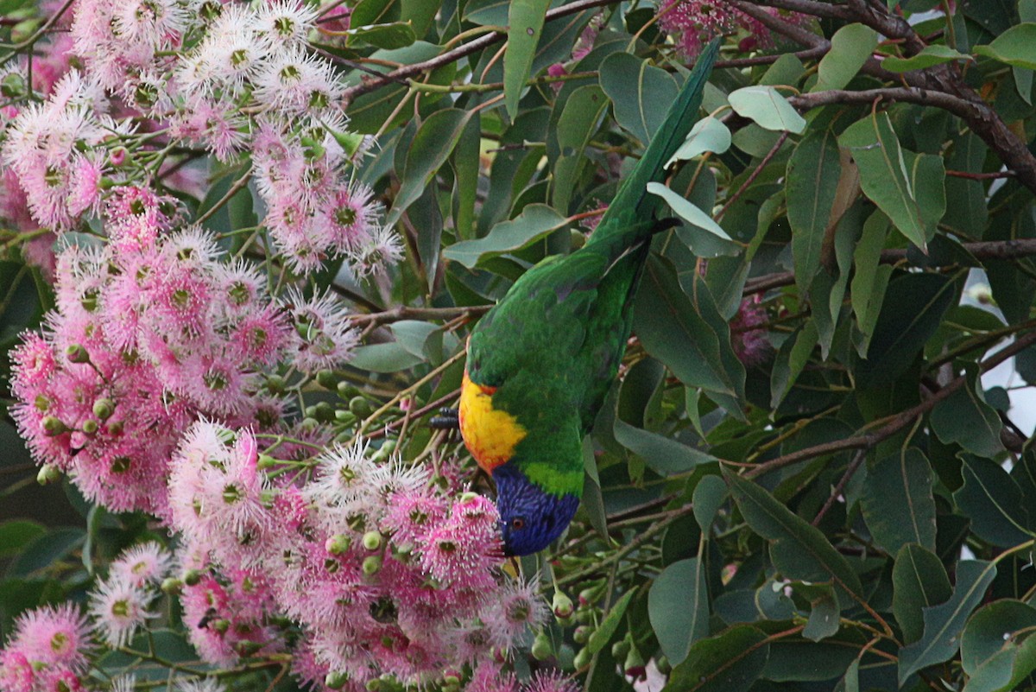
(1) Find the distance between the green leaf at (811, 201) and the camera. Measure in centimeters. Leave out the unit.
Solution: 88
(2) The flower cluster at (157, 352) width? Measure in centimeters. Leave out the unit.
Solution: 15
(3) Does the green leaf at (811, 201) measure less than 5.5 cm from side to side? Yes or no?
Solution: Yes.
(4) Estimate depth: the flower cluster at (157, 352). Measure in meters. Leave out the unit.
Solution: 0.89
